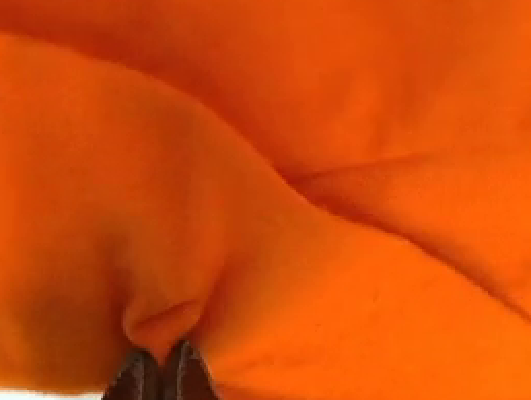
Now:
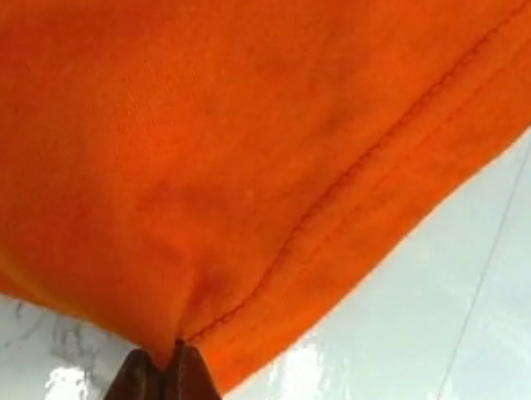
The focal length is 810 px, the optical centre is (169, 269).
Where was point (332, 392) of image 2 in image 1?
out of view
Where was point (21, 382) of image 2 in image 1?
out of view
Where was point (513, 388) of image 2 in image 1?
out of view
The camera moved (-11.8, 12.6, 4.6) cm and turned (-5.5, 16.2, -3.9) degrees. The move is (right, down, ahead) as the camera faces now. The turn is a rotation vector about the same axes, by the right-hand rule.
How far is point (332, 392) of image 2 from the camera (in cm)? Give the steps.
Match in image 1: out of view, so can't triangulate
Depth ≈ 17.8 cm
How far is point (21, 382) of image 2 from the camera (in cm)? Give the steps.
Match in image 1: out of view, so can't triangulate
Depth ≈ 15.1 cm
